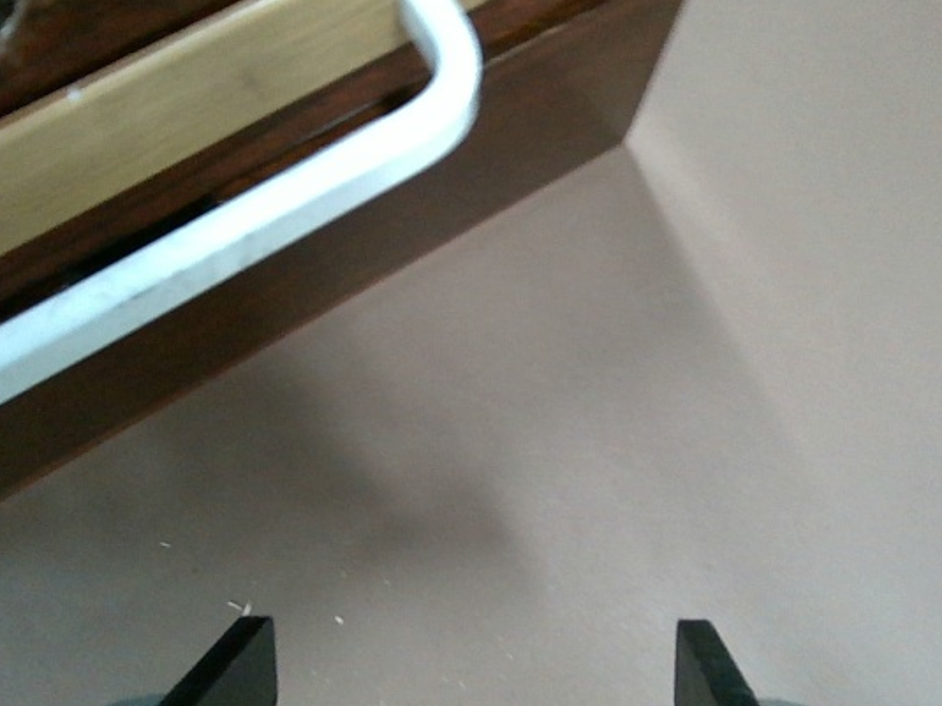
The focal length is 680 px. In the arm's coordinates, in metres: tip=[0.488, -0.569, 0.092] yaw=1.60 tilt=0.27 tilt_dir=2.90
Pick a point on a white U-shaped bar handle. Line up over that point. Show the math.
White U-shaped bar handle: at (185, 263)
Where the gripper would land: (473, 604)
Gap right in the image ≈ -0.054 m
Gap up in the image ≈ 0.081 m
Image right, in the arm's axes = (cos(yaw), sin(yaw)) = (cos(1.60), sin(1.60)) = (-0.029, 1.000)
Image up, in the arm's axes = (-sin(yaw), cos(yaw)) = (-1.000, -0.029)
Move = gap right · image right + gap up · image up = -0.054 · (-0.029, 1.000) + 0.081 · (-1.000, -0.029) = (-0.079, -0.056) m
New position = tip + move = (0.488, -0.569) + (-0.079, -0.056) = (0.409, -0.625) m
Length of the move = √((-0.079)² + (-0.056)²) = 0.097 m
Already lined up (within 0.02 m)? 0.097 ≥ 0.02, so no
